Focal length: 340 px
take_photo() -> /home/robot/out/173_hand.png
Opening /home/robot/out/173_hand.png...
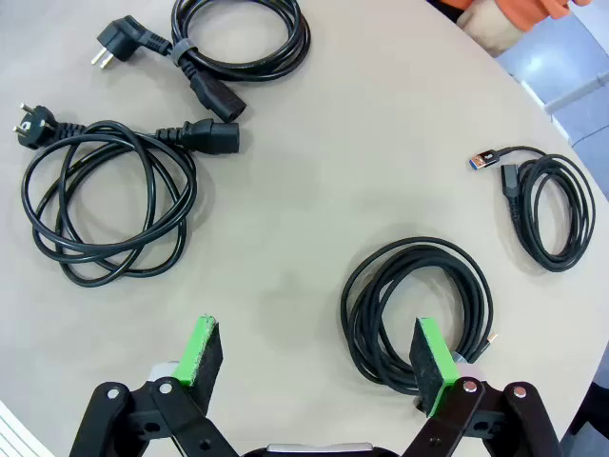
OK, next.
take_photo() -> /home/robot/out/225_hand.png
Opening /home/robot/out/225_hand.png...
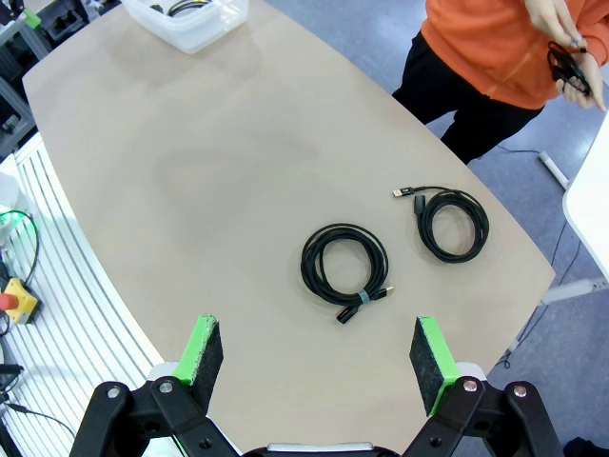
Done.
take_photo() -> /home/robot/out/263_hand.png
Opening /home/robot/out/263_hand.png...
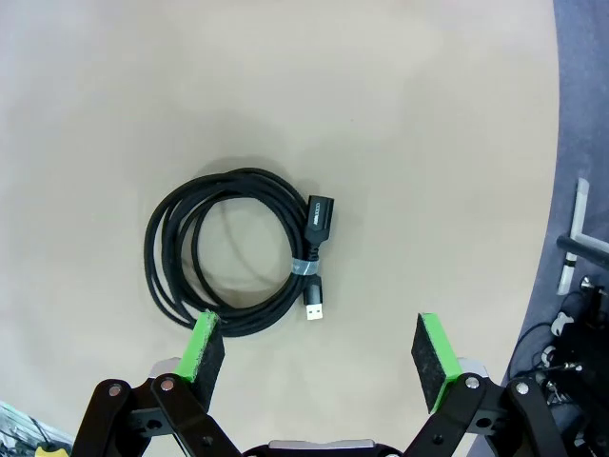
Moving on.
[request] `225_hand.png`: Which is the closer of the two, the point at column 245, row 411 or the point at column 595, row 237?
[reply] The point at column 245, row 411 is nearer.
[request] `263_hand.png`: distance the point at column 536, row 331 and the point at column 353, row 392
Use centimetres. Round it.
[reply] Close to 141 centimetres.
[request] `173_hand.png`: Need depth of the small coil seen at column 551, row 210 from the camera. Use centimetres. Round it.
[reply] It's 31 centimetres away.
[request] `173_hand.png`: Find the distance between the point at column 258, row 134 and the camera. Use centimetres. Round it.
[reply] I'd say 26 centimetres.
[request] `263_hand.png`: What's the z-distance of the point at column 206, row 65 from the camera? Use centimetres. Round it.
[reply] That's 23 centimetres.
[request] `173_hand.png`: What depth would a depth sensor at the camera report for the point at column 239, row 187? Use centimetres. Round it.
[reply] 25 centimetres, roughly.
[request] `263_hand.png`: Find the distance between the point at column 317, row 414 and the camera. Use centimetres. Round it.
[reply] About 29 centimetres.
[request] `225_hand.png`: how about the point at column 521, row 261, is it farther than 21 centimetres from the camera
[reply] yes
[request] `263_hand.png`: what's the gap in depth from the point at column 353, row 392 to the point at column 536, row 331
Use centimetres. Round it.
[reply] Roughly 96 centimetres farther from the camera.
